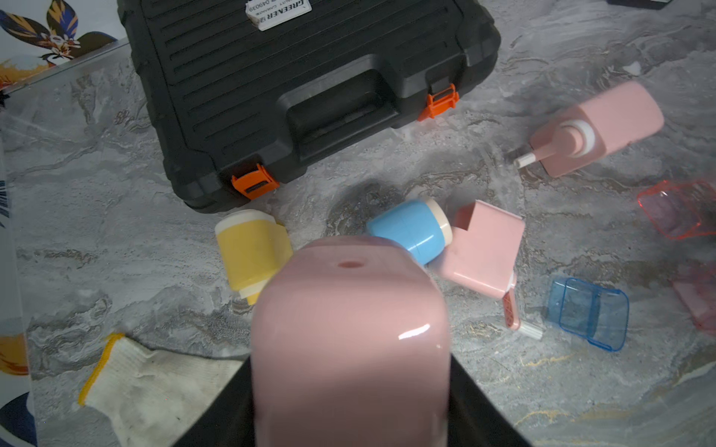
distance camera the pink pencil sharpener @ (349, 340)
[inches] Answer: 2.5 inches.
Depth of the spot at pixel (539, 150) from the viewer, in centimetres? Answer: 27.7 centimetres.
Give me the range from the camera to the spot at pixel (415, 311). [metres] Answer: 0.066 metres.
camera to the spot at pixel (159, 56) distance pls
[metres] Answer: 0.267 metres.
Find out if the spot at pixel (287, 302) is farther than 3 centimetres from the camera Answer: Yes.
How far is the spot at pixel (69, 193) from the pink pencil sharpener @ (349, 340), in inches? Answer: 18.0 inches.
